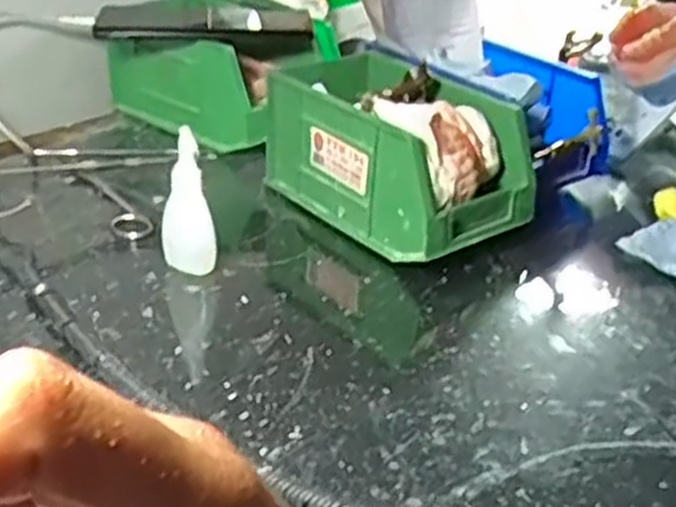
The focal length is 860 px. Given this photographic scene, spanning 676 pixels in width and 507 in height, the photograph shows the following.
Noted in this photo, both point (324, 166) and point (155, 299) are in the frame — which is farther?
point (324, 166)

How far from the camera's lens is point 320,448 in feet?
1.278

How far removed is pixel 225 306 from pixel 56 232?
0.133 m

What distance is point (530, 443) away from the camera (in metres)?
0.397

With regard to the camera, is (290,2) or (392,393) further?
(290,2)

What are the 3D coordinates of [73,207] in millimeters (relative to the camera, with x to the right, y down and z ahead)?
(-178, -31, 582)

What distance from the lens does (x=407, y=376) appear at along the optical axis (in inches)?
17.27

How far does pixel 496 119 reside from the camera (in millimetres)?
560

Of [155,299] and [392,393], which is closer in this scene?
[392,393]

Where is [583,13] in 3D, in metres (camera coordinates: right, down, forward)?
(0.323, -0.315, 1.124)

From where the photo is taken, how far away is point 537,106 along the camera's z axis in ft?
2.056

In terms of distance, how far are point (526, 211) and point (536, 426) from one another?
0.612ft

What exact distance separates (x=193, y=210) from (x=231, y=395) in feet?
0.423

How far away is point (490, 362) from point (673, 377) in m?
0.095

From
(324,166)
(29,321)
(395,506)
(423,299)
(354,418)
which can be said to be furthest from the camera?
(324,166)

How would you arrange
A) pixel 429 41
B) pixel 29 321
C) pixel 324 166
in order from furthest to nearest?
pixel 429 41
pixel 324 166
pixel 29 321

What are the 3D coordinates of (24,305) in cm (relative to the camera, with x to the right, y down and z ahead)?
(-17.1, 2.8, 47.3)

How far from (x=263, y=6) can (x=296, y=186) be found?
220 millimetres

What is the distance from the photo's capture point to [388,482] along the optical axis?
0.371 meters

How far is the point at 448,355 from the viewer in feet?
1.496

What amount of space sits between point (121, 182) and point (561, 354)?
0.327 metres

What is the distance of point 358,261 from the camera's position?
555mm

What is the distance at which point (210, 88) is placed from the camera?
2.166 ft
